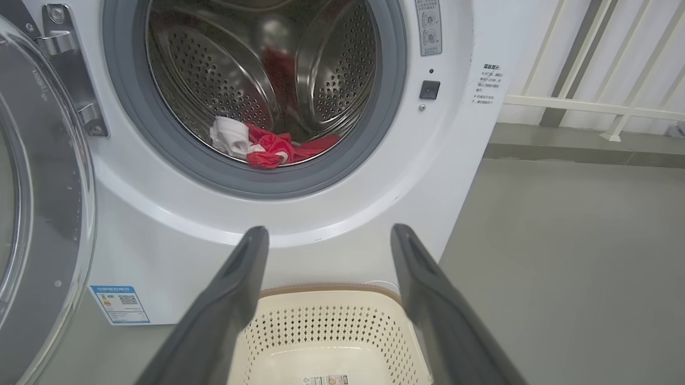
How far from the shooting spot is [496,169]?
123.9 centimetres

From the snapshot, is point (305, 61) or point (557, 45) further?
point (557, 45)

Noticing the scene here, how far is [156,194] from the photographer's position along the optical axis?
40.3 centimetres

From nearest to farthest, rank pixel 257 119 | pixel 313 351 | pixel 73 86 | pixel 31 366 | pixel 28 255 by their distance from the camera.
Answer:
pixel 31 366
pixel 28 255
pixel 73 86
pixel 313 351
pixel 257 119

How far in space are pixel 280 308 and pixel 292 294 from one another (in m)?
0.03

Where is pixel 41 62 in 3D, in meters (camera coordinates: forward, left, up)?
(0.169, 0.184, 0.080)

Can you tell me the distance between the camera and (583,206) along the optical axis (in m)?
1.06

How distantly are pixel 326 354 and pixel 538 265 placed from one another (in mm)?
599

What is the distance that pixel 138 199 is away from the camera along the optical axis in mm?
394

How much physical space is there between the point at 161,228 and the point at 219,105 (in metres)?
0.35

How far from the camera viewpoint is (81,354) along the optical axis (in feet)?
1.67

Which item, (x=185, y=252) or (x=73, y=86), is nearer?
(x=73, y=86)

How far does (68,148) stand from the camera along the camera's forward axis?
20.7cm

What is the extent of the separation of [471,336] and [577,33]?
1661 millimetres

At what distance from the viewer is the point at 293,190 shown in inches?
17.12

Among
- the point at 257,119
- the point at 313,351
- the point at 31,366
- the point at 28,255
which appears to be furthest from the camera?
the point at 257,119

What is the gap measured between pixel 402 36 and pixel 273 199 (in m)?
0.27

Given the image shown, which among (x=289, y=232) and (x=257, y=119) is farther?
(x=257, y=119)

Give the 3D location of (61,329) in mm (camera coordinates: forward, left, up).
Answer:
(195, 191, -94)

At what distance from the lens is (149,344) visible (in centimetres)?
53.4

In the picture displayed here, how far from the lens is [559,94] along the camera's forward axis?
1.39 meters

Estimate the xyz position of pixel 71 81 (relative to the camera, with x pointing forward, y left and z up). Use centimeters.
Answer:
(28.7, 27.5, 11.3)

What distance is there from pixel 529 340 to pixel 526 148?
951 mm
